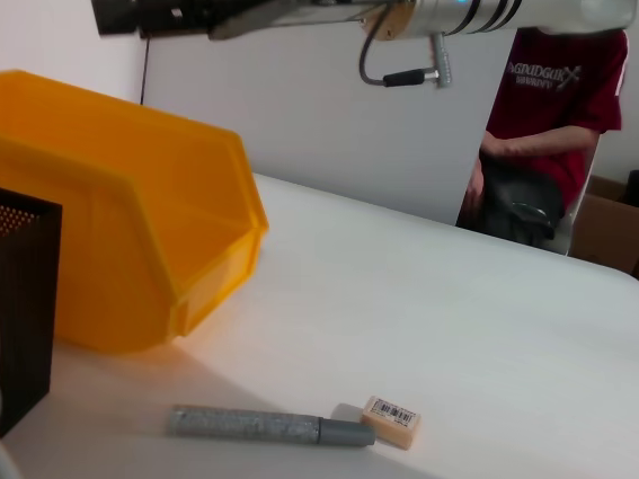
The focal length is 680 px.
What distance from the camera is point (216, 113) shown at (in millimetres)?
811

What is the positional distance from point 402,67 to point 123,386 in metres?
0.497

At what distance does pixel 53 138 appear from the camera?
49.5 centimetres

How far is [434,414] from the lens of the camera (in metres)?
0.426

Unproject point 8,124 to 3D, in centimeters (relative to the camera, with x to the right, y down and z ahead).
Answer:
(-22.2, -8.2, 49.2)

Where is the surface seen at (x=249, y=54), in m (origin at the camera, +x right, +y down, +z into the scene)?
(-0.079, -0.209, 0.779)

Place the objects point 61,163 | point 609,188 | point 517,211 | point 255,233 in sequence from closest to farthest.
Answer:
point 61,163 < point 255,233 < point 517,211 < point 609,188

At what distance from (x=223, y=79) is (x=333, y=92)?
129 millimetres

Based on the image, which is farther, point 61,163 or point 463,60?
point 463,60

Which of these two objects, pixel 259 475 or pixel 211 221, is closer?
pixel 259 475

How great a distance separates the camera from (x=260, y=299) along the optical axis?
518 millimetres

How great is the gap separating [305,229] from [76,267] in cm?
31.3

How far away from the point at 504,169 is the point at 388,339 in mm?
1604

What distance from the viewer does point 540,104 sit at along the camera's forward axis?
2.050m

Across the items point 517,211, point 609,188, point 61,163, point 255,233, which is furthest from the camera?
point 609,188

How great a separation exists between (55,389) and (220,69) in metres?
0.504

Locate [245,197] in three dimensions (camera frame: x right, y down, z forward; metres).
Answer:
(-0.052, -0.029, 0.478)

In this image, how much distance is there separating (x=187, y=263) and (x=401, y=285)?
202mm

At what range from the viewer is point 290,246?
625 millimetres

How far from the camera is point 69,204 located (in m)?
0.371

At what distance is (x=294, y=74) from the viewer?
777 millimetres

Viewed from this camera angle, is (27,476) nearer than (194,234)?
Yes

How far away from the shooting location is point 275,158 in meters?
0.815
